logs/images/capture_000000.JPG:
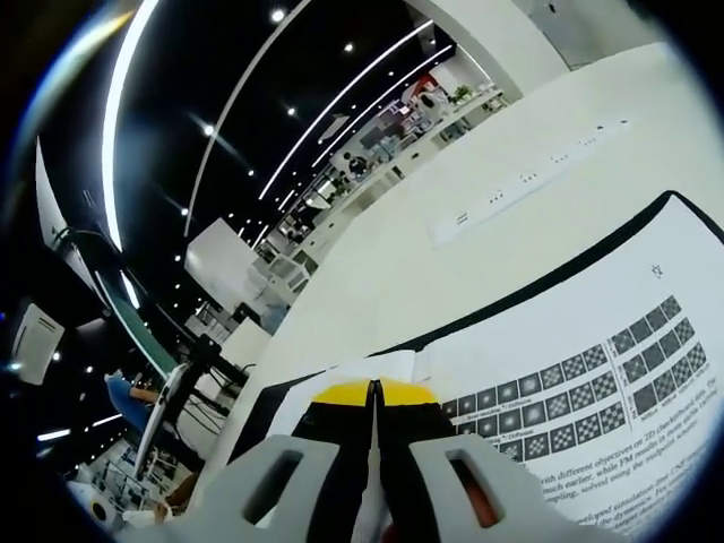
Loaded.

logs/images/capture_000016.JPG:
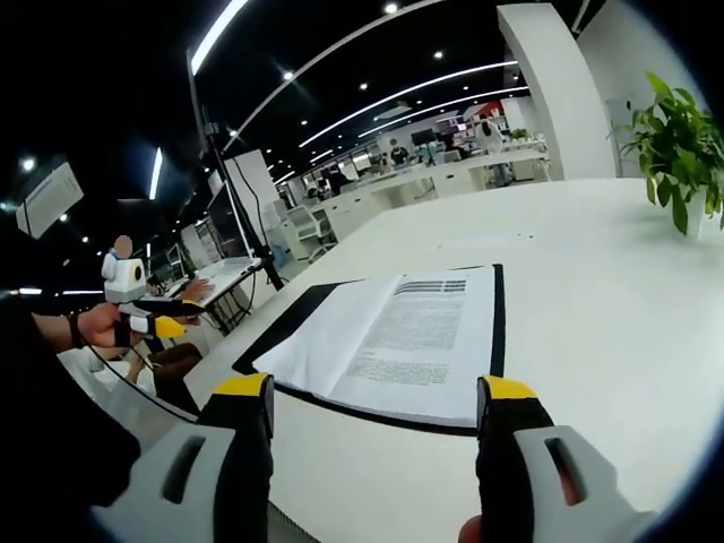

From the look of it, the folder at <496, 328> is 27.5 cm from the camera.
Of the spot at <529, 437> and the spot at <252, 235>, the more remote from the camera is the spot at <252, 235>.
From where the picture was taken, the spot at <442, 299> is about 37.1 cm away.
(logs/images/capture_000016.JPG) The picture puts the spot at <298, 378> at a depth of 32.3 cm.
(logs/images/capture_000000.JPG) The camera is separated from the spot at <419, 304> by 18.3 cm.
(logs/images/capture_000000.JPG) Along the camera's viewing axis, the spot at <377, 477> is 8.8 cm out.
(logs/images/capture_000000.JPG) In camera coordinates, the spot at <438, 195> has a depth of 35.1 cm.
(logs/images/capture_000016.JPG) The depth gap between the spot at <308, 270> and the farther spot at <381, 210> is 208.0 cm.
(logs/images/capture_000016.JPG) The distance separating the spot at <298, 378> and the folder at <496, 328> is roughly 28.8 cm.
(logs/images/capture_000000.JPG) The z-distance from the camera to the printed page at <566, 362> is 6.2 cm.
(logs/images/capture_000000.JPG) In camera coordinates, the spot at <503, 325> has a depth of 10.1 cm.
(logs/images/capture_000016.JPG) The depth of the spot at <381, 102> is 433.4 cm.
